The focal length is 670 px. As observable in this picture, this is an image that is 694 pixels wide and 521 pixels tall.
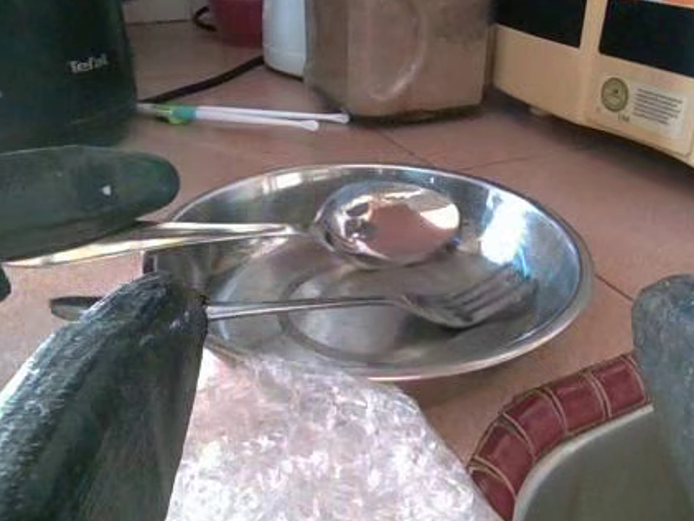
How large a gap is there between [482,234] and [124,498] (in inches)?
9.12

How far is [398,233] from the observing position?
0.927 ft

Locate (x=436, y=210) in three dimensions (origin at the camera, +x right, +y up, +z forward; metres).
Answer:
(0.039, 0.022, 0.288)

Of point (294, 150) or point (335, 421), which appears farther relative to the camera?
point (294, 150)

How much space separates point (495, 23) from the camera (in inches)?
17.75

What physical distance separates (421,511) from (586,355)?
131 mm

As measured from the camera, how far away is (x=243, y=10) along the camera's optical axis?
2.102 ft

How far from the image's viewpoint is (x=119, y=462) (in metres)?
0.068

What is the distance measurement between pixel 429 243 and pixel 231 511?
17.0 centimetres

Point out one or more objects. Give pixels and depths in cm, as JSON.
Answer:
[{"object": "spoon", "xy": [360, 221], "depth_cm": 28.5}]

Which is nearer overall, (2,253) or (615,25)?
(2,253)

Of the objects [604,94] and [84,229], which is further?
[604,94]

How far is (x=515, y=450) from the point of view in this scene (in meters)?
0.203

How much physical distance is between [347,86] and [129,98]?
0.452 feet

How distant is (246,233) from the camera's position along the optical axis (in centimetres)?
26.4

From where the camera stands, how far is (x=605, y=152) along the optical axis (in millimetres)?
416

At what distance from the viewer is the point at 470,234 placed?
0.940ft

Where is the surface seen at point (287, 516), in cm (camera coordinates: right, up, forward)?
(-1.2, -5.1, 13.1)
